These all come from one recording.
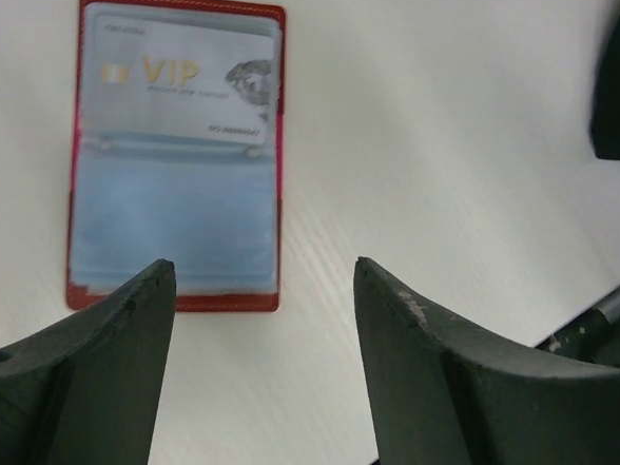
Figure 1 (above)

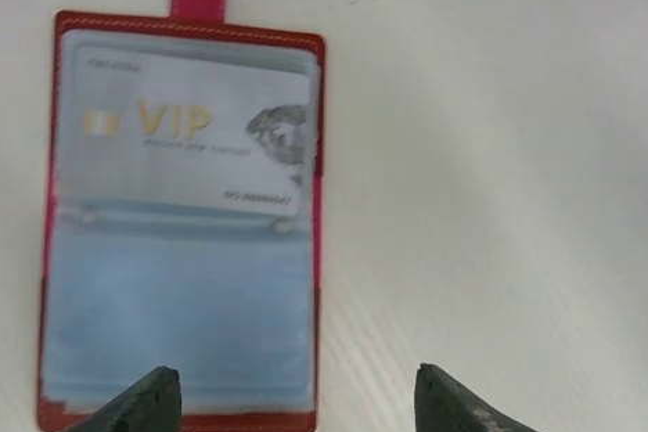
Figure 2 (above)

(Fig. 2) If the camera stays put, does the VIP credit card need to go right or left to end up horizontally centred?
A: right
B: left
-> A
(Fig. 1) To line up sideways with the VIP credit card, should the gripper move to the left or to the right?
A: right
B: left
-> B
